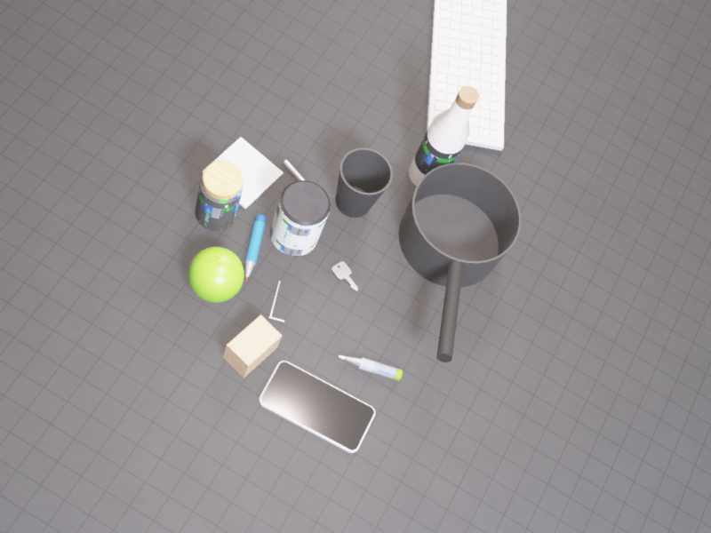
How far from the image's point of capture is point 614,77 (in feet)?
6.50

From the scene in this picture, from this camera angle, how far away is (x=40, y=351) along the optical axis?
1.56 meters

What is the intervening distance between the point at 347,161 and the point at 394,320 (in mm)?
250

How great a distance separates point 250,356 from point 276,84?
1.629 feet

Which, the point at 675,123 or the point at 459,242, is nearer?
the point at 459,242

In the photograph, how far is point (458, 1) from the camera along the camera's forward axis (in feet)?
6.42

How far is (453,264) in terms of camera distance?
1644 millimetres

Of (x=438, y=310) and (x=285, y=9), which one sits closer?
(x=438, y=310)

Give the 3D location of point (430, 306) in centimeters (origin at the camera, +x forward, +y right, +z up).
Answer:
(171.4, 11.5, -6.0)

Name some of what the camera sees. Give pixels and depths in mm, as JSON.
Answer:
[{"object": "box", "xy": [251, 346], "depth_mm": 1571}, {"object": "cup", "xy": [363, 178], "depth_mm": 1749}]

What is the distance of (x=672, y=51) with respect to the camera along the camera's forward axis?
2.04m

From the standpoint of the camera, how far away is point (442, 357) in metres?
1.55

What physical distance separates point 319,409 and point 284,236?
0.846 ft

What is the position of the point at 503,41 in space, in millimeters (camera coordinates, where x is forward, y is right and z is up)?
(1946, 256, 390)

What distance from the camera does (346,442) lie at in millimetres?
1585

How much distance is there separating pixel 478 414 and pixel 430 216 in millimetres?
327

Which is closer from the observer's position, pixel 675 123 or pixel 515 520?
pixel 515 520

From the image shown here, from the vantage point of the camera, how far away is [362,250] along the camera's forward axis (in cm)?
173.0
